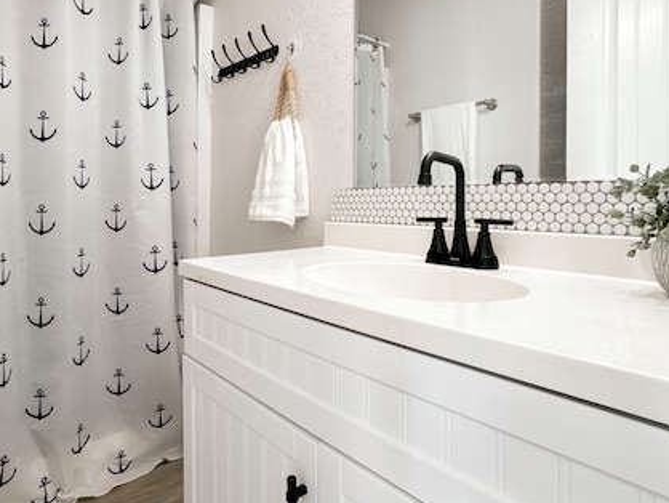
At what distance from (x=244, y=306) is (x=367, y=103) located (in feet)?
2.23

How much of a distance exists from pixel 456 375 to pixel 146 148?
1363mm

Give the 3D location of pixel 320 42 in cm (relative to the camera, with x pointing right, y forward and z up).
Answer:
(-4, 123, 61)

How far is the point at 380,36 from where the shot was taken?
111 centimetres

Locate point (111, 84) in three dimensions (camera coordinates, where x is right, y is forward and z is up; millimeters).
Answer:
(-746, 1393, 561)

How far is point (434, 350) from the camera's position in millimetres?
464

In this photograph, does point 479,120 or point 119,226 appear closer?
point 479,120

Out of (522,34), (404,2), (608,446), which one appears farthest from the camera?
(404,2)

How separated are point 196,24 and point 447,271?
4.74 ft

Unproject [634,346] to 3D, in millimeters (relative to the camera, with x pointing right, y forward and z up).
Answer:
(261, 405, -81)

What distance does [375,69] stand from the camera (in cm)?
113

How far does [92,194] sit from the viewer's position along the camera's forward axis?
1382 millimetres

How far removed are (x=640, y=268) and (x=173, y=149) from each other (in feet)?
4.70

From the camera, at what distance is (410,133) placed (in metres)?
1.08

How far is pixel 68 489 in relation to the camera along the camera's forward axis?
4.56 ft

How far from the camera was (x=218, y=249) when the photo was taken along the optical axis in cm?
170

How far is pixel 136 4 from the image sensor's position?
4.60 feet

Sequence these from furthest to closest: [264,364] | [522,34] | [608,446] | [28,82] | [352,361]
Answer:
[28,82] → [522,34] → [264,364] → [352,361] → [608,446]

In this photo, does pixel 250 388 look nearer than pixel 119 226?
Yes

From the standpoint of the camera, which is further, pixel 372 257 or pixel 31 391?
pixel 31 391

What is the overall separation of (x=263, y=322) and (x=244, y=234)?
2.96ft

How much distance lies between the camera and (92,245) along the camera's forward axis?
55.3 inches

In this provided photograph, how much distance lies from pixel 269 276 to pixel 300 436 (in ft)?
0.80
